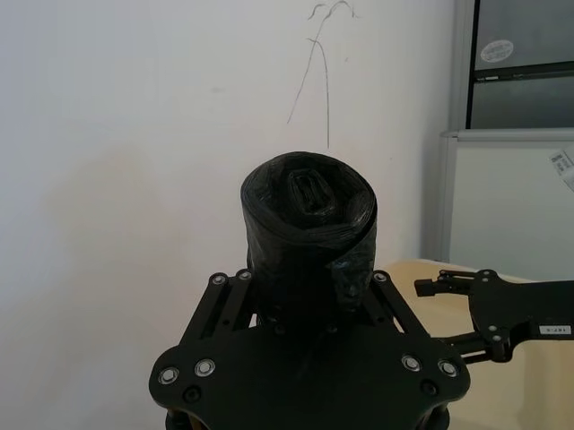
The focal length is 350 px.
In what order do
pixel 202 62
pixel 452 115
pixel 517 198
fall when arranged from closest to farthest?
1. pixel 202 62
2. pixel 517 198
3. pixel 452 115

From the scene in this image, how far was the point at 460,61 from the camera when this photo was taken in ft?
3.261

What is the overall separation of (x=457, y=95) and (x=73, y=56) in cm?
106.1

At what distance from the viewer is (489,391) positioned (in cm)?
45.2

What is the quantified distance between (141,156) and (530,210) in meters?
0.835

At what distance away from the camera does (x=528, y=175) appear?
751 millimetres

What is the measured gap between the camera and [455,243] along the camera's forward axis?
2.830ft

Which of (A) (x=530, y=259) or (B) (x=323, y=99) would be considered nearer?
(B) (x=323, y=99)

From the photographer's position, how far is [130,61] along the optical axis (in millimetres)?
201

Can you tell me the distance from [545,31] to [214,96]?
114.8 centimetres

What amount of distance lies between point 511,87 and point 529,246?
54.3 cm

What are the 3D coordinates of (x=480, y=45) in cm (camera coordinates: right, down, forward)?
(58.9, -52.0, 106.0)

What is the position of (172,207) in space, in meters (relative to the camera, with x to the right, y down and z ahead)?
(-0.077, -0.006, 0.240)

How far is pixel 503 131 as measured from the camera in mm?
756

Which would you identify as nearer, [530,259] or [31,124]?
[31,124]

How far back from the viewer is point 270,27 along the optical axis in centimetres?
30.3

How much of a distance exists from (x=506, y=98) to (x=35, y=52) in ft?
4.028

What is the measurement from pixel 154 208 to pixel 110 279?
5.1 cm

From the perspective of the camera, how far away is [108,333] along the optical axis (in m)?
0.205

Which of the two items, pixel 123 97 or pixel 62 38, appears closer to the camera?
pixel 62 38

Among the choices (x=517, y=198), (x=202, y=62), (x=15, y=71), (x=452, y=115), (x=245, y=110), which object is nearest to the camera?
(x=15, y=71)

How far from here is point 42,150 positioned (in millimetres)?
168

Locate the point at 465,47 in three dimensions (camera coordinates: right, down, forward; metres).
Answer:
(0.507, -0.480, 0.991)
